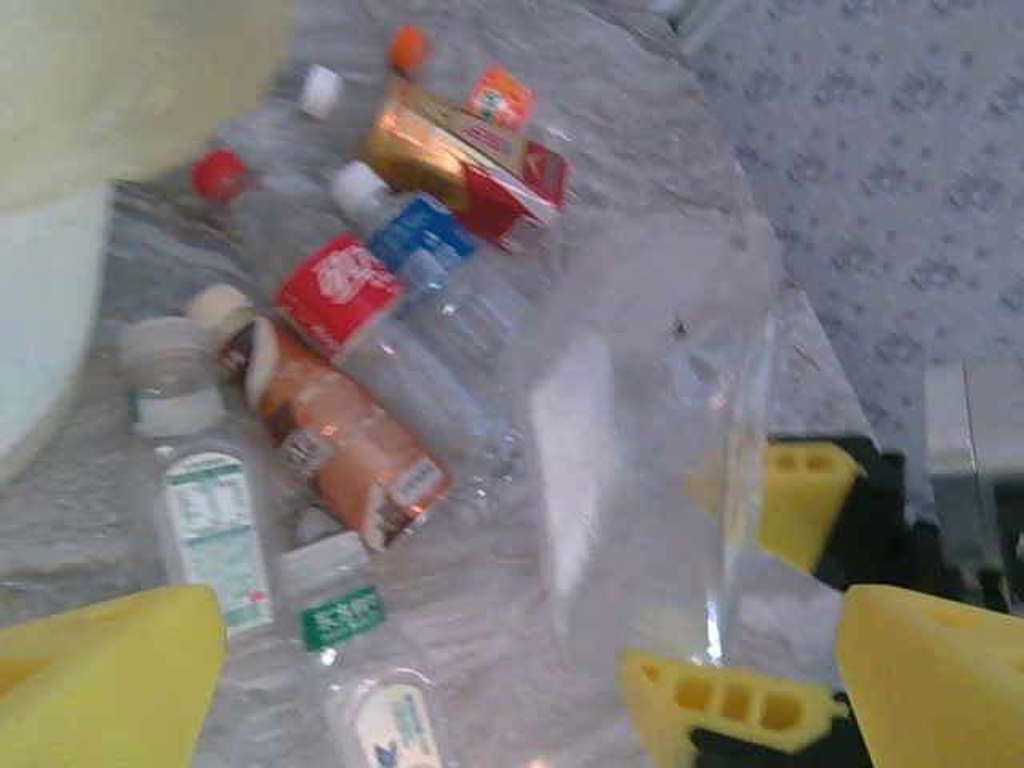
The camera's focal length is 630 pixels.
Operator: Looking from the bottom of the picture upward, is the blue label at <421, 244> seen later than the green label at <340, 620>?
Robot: yes
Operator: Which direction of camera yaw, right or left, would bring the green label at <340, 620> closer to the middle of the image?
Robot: left
